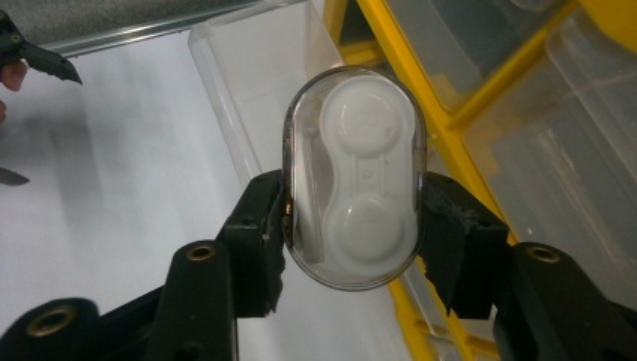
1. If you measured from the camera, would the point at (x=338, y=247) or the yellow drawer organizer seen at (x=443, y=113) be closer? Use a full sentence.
Between the point at (x=338, y=247) and the yellow drawer organizer seen at (x=443, y=113), the lens is nearest to the point at (x=338, y=247).
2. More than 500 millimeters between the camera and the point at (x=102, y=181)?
No.
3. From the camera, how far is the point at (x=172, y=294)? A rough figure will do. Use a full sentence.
The camera sees the point at (x=172, y=294) at a depth of 57 millimeters.
